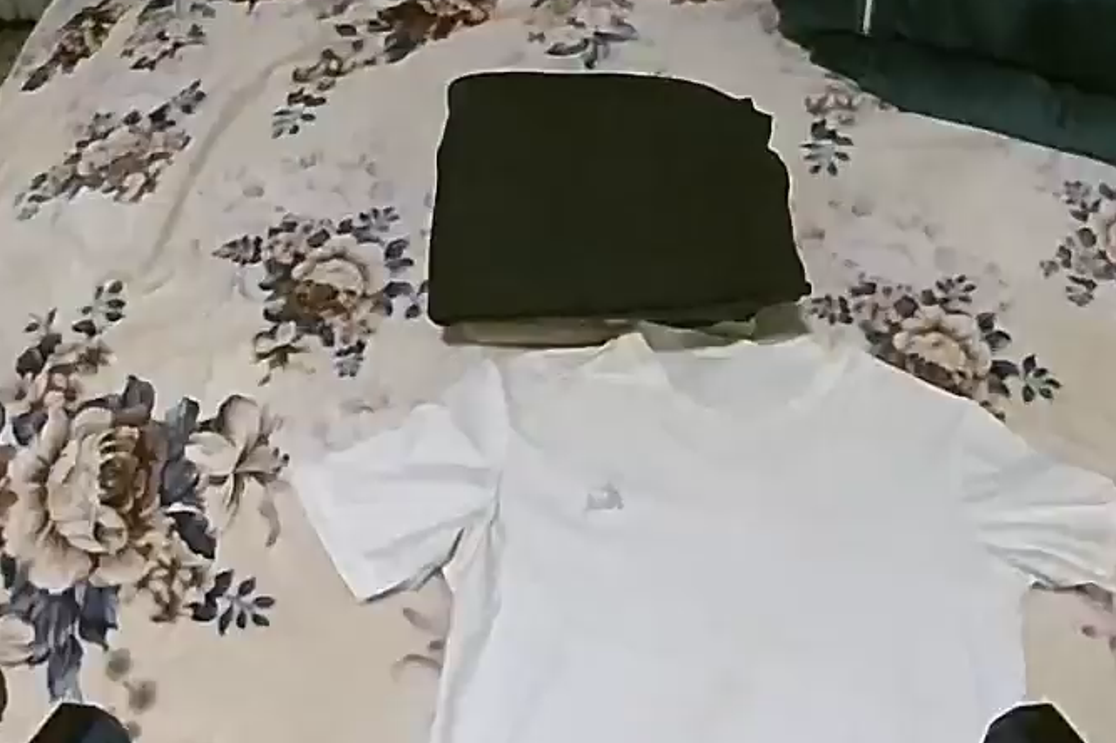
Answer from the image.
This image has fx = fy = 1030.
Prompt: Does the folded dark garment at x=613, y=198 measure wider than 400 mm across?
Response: no

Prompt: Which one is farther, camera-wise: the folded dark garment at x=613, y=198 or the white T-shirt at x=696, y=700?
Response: the folded dark garment

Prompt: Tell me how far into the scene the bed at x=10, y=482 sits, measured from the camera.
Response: about 855 mm

